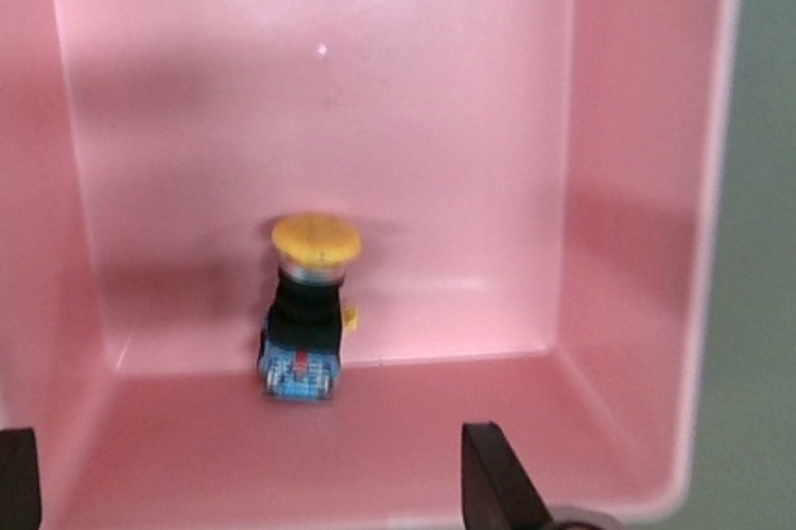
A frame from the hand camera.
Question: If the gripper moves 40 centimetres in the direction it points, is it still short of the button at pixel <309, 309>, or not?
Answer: No.

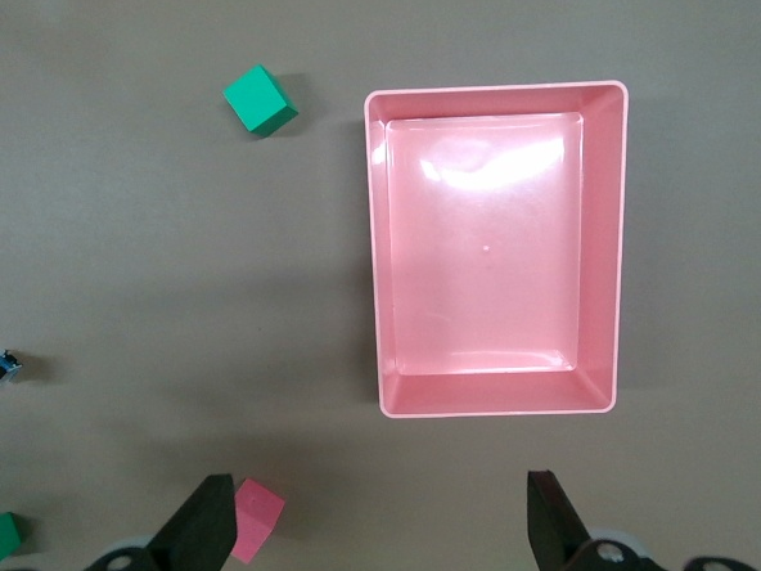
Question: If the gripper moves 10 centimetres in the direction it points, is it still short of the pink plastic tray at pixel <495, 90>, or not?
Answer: Yes.

